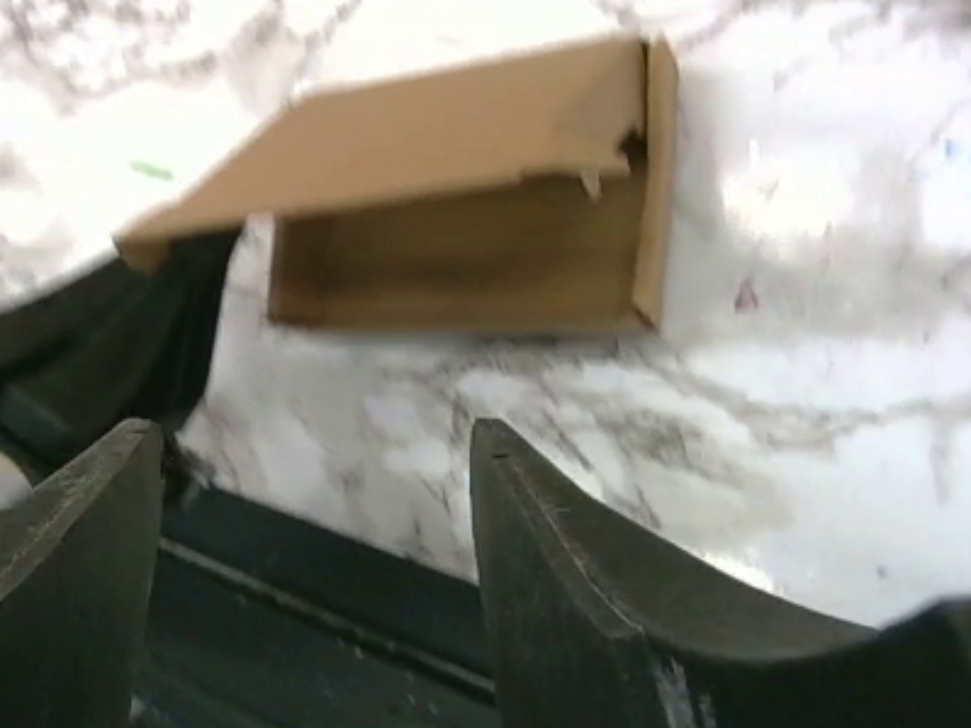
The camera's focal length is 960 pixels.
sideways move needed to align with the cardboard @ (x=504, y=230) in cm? 6cm right.
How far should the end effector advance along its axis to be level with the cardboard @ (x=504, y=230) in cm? 15cm.
